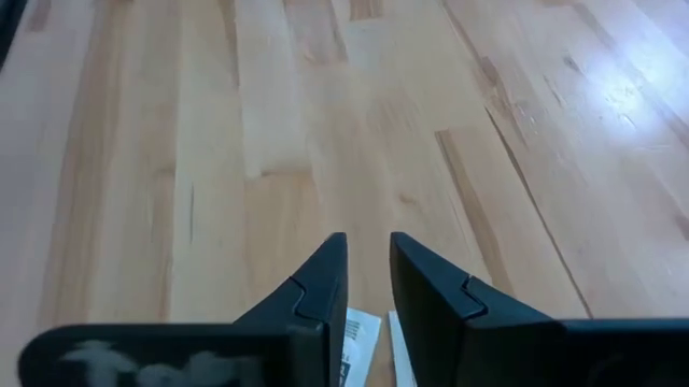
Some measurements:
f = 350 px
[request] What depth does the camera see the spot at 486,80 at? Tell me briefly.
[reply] Around 26.6cm.
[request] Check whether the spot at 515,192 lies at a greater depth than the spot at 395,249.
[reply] Yes.
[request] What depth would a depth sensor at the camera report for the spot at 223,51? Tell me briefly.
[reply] About 28.5cm.
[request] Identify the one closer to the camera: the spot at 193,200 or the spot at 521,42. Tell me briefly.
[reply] The nearer one is the spot at 193,200.
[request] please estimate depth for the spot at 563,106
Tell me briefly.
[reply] 25.2cm.
